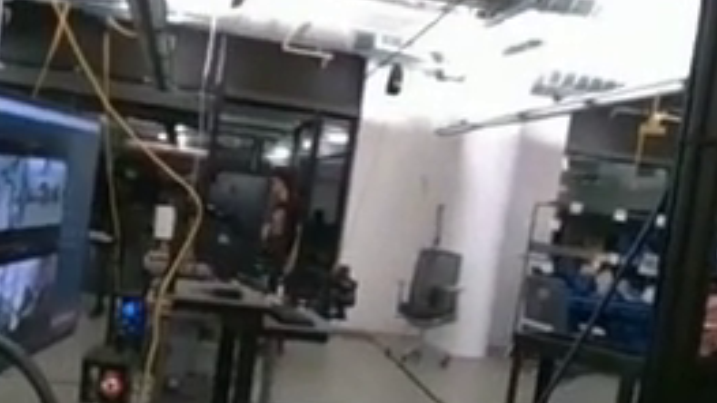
**Question:** What's the distance to the surface at (25, 66) from the camera position?
**Answer:** 601 cm

**Question:** How far away does the surface at (159, 104) sit from the point where this was shot?
**Answer:** 600 cm

**Question:** Less than 300 cm between the lens and the surface at (478, 99)?
**Answer:** No

**Question:** Estimate the extra distance from the camera to the surface at (497, 240) compared with the surface at (203, 309).
**Answer:** 288 cm

**Question:** Please report the distance between the lens and the surface at (64, 72).
**Answer:** 598 cm

